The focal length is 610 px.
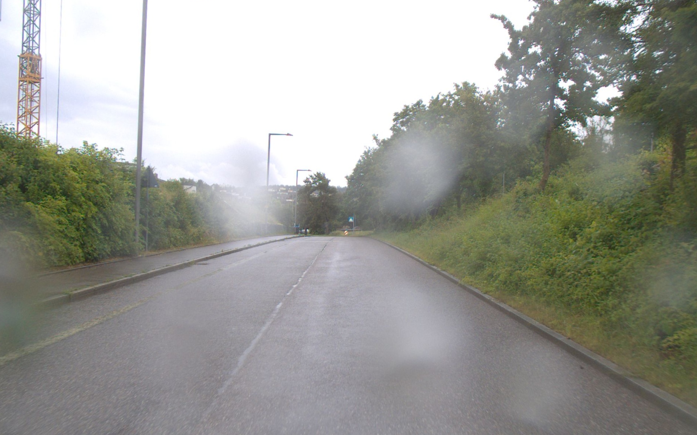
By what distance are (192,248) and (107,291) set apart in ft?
42.2

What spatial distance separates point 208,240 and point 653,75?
80.2 ft

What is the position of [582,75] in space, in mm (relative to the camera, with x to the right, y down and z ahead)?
(7688, -4459, 19863)

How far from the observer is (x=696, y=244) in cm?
785

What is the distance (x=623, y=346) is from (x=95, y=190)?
14.0 meters

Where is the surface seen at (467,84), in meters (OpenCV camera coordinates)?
(7.13, -7.60, 36.34)

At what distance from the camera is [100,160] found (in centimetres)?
1766

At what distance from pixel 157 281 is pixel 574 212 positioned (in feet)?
30.8

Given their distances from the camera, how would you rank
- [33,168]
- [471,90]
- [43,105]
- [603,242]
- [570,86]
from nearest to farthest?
[603,242], [33,168], [570,86], [471,90], [43,105]

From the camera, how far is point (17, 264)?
12.6 meters

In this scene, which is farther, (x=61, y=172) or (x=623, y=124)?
(x=61, y=172)

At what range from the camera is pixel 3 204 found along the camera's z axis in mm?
12729

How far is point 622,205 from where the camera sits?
10458 mm

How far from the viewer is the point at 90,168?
1677cm

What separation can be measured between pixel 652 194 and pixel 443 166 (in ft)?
86.2

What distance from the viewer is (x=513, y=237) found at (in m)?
13.3

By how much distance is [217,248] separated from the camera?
1050 inches

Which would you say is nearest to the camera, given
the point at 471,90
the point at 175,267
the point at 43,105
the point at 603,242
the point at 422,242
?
the point at 603,242

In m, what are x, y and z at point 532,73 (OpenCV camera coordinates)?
(6.39, -4.75, 20.98)

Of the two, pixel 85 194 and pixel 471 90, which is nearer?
pixel 85 194

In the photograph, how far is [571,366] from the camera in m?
6.36

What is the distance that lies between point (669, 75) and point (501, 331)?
3818mm

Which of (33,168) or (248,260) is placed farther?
(248,260)
